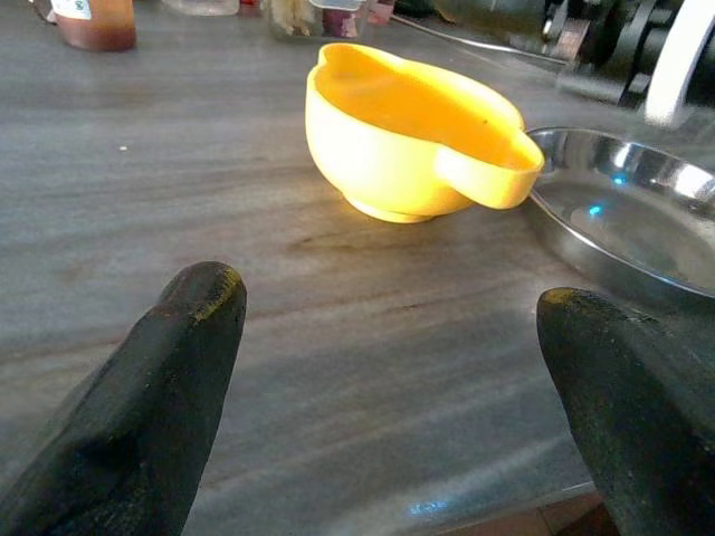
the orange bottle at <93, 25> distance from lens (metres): 0.312
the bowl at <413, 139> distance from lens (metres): 0.174
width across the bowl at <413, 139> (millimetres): 102
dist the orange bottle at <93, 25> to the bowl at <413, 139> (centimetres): 27.6
